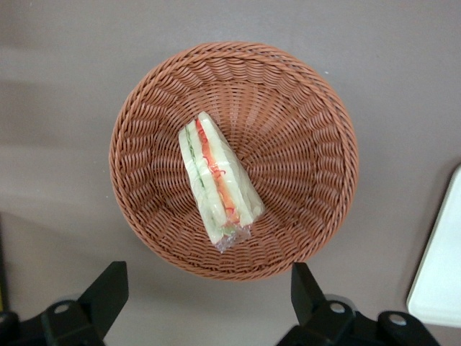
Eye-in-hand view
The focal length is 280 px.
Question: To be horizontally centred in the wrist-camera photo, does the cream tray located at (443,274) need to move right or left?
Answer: Left.

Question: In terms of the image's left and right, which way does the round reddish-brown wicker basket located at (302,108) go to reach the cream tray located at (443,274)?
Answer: Right.

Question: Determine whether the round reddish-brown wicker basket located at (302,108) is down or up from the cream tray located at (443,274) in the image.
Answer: Up.

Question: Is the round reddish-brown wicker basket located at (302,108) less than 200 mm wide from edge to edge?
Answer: No.

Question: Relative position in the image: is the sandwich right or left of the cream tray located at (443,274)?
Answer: Left.

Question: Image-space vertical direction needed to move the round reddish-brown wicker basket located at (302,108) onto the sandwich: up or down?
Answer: Down.

